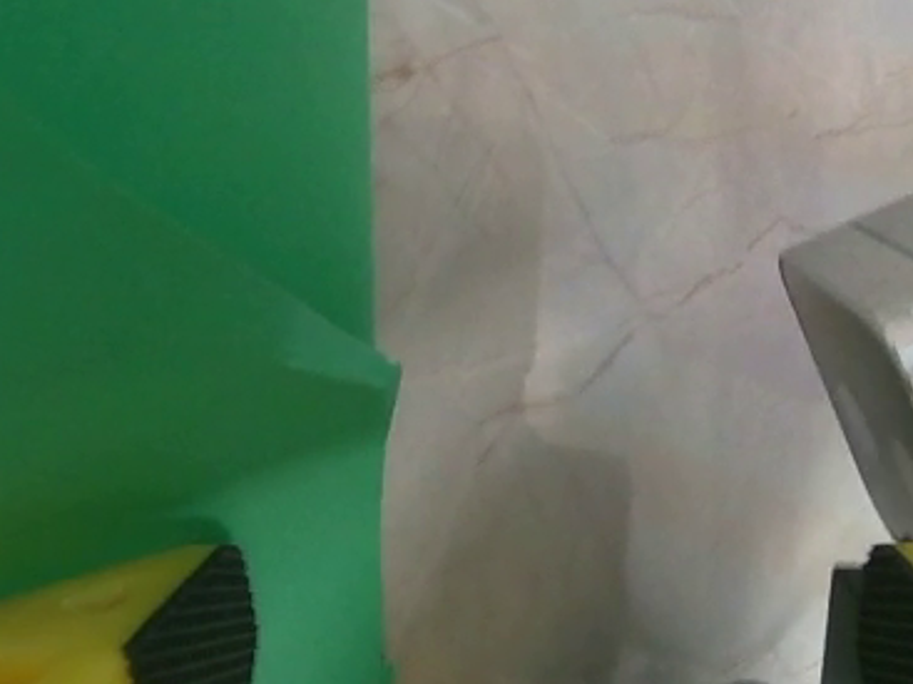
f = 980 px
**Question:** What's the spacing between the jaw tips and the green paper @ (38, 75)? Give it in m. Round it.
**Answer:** 0.06 metres.

